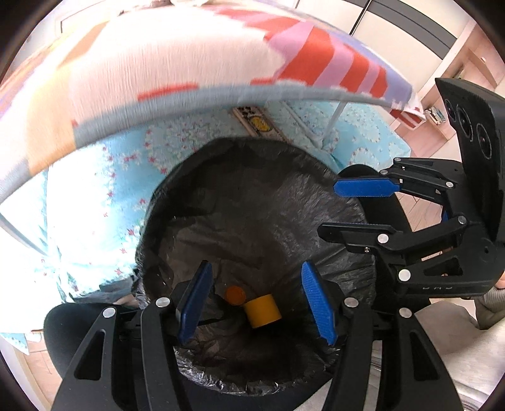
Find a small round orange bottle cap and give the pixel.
(234, 294)
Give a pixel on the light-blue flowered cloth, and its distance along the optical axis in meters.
(103, 196), 0.257 metres
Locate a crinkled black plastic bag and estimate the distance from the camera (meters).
(252, 202), 0.231 metres
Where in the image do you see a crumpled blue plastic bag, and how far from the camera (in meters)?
not visible
